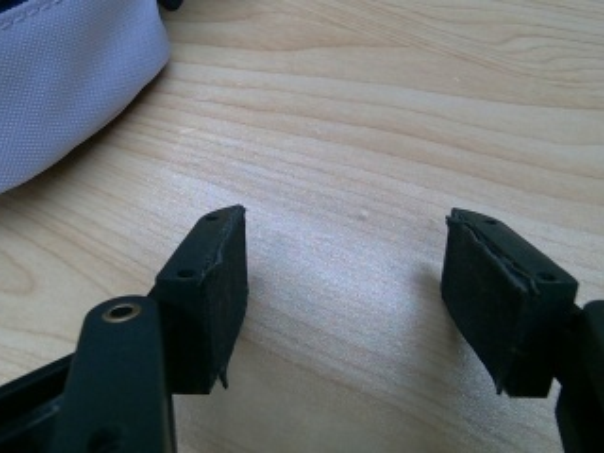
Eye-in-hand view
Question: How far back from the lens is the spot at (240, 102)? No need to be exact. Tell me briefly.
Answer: The camera is separated from the spot at (240, 102) by 14cm.

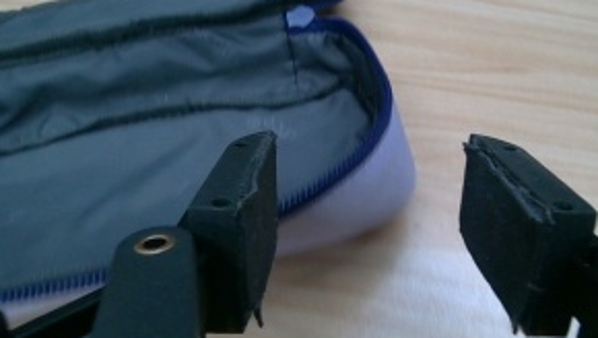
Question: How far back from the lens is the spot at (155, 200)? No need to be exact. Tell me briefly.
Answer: The camera is separated from the spot at (155, 200) by 19cm.

